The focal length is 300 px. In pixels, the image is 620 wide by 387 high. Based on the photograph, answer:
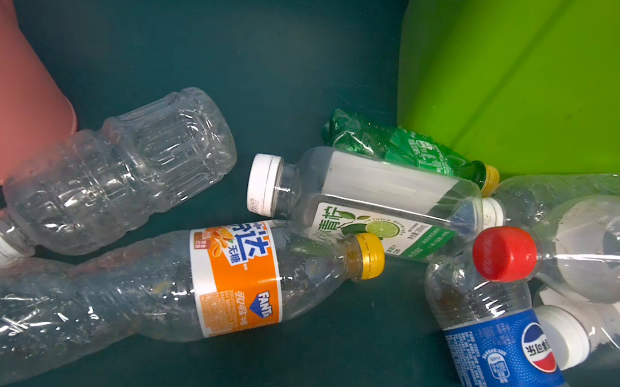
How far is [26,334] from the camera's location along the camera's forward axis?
0.440 ft

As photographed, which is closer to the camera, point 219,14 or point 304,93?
point 304,93

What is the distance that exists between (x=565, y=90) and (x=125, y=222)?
0.301 metres

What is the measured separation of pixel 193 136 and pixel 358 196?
111 mm

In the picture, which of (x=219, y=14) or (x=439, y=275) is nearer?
(x=439, y=275)

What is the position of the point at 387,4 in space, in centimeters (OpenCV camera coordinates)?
(9.7, -21.7, 40.6)

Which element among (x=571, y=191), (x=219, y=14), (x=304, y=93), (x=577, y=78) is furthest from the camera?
(x=219, y=14)

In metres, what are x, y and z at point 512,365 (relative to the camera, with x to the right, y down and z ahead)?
(0.116, 0.092, 0.160)

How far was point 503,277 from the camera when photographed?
15.8 cm

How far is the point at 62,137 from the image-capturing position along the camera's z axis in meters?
0.231

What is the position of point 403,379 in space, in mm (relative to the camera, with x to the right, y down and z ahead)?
(66, 123, 197)

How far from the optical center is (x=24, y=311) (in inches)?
5.35

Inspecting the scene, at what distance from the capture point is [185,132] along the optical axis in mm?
194

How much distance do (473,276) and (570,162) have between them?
0.509ft

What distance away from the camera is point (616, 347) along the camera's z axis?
7.42 inches

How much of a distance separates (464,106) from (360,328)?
0.580 feet

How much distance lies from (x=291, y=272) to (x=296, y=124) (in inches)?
6.28

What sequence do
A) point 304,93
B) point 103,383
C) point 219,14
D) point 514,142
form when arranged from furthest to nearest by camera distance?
point 219,14 > point 304,93 > point 514,142 > point 103,383

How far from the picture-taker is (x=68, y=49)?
0.283 metres

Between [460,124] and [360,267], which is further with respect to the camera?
[460,124]

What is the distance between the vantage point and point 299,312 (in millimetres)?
176

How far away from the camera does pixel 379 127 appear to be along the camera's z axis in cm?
24.3

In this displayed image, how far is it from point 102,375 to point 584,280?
0.284 meters
